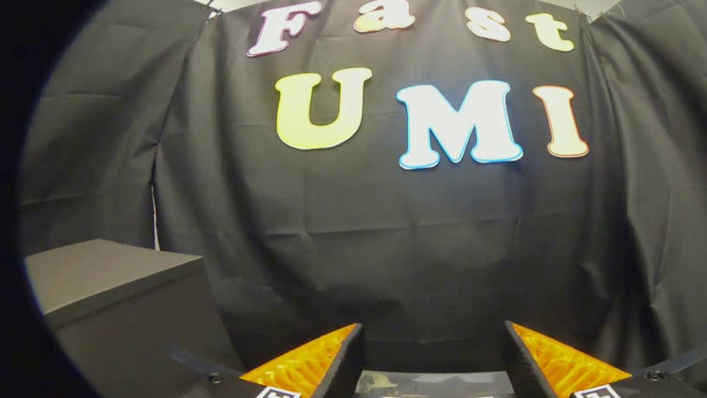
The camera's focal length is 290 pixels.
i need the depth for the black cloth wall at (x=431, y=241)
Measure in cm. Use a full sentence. The black cloth wall at (x=431, y=241) appears at a camera distance of 72.7 centimetres.
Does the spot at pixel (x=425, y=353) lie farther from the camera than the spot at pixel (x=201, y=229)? No
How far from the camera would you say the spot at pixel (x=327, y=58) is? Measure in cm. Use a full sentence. Seen from the camera, the spot at pixel (x=327, y=58) lies at a depth of 88.2 centimetres.
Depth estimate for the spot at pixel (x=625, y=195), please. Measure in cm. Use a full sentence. The spot at pixel (x=625, y=195) is at a depth of 53.5 centimetres.
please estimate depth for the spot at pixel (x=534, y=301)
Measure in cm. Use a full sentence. The estimated depth of the spot at pixel (x=534, y=301) from the camera is 65.0 centimetres.
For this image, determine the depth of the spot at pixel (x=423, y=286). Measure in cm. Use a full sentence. The spot at pixel (x=423, y=286) appears at a camera distance of 71.5 centimetres.
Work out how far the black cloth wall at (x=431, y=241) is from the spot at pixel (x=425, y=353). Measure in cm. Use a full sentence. Going straight from the black cloth wall at (x=431, y=241) to the spot at pixel (x=425, y=353) covers 38.6 centimetres.
